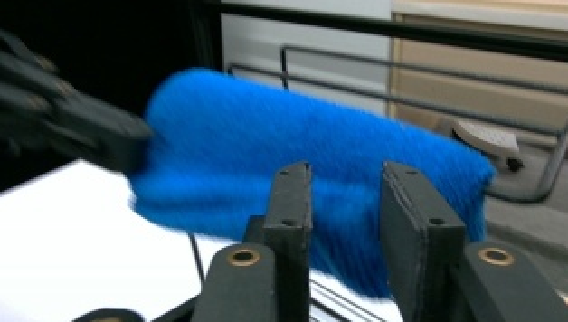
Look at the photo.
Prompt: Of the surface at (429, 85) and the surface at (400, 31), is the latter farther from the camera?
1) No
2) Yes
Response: 1) No

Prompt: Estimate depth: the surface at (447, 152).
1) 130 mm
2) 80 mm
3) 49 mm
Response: 1) 130 mm

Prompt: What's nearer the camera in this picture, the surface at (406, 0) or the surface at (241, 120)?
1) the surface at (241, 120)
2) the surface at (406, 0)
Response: 1) the surface at (241, 120)

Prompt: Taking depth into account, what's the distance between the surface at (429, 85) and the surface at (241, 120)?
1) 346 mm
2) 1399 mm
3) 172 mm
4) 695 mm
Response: 2) 1399 mm

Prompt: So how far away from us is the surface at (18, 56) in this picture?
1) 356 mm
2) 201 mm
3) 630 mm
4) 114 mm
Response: 2) 201 mm

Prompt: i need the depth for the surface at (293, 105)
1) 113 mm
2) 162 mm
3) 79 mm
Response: 2) 162 mm

